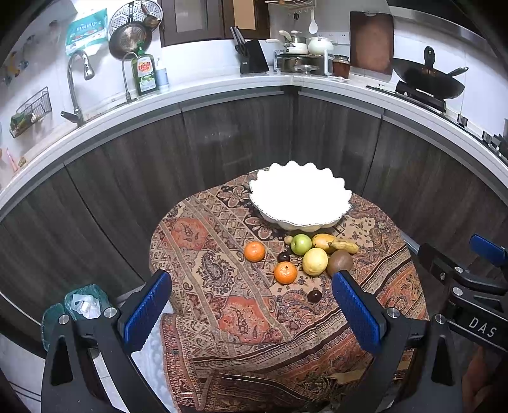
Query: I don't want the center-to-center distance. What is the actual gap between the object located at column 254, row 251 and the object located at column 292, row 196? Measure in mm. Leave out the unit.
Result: 53
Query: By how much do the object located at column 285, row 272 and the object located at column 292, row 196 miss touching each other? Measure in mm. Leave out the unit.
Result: 83
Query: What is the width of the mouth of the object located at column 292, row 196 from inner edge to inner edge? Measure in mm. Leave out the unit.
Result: 265
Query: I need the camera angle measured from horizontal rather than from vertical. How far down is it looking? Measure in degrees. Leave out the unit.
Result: 41
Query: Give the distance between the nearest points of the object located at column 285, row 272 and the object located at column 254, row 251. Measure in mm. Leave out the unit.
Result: 44
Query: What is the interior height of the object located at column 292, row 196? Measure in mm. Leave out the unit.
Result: 58
